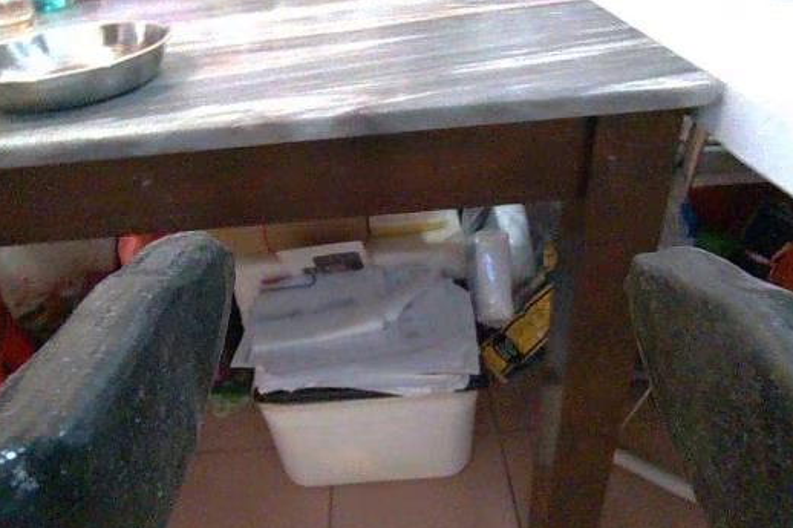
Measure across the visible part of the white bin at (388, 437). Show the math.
Physical size ≈ 27.9 cm
Opposite edges: (275, 445), (472, 432)
Apparent size = √((472 − 275)² + (445 − 432)²) = 197 px
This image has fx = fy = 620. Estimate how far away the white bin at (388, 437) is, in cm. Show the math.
Depth = focal length × physical size / apparent size = 620 × 27.9 / 197 = 87.8 cm
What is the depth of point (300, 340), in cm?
83.5
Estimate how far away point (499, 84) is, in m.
0.390
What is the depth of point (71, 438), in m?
0.056
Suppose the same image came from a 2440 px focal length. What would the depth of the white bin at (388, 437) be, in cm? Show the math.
Depth = focal length × physical size / apparent size = 2440 × 27.9 / 197 = 345.6 cm
